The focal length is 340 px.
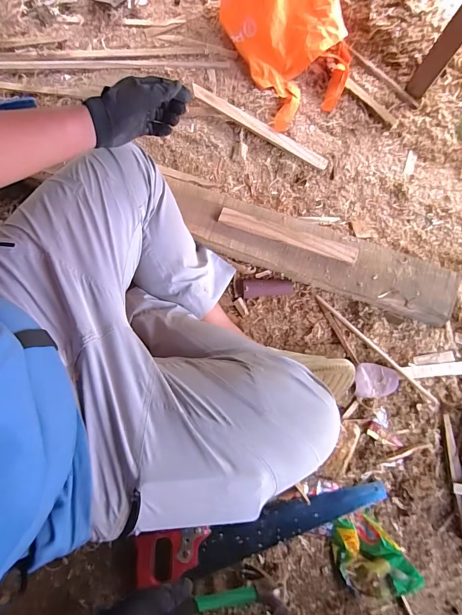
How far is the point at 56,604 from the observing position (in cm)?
58.8

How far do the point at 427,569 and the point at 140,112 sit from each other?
91.7 cm

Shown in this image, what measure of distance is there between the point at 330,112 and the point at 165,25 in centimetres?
55.4

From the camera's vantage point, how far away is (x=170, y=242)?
625 mm

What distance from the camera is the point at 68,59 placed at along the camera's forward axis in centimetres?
86.9

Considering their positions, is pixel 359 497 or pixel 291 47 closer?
pixel 359 497

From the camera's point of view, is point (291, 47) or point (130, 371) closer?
point (130, 371)

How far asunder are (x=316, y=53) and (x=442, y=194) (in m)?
0.488

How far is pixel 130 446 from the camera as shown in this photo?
417 mm

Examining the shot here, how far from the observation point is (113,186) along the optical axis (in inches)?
21.74

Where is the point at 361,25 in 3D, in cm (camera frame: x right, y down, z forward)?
(33.7, -76.6, 91.3)

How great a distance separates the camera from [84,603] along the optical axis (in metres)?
0.591

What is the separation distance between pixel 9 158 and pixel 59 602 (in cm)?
73.9

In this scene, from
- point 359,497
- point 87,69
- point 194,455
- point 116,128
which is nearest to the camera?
point 194,455

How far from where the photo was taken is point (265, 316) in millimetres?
754

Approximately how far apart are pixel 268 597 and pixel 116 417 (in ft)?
1.158

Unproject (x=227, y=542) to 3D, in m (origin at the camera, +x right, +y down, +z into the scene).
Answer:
(-0.018, 0.412, 0.632)

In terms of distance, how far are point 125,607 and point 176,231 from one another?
0.569 meters

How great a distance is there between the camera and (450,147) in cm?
91.3

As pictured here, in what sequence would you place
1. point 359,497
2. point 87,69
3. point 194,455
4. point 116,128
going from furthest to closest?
point 87,69, point 359,497, point 116,128, point 194,455

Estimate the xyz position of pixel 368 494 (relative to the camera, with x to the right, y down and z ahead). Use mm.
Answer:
(242, 341, 692)

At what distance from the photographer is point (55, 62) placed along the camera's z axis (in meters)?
0.862

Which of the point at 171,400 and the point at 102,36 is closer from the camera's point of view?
the point at 171,400
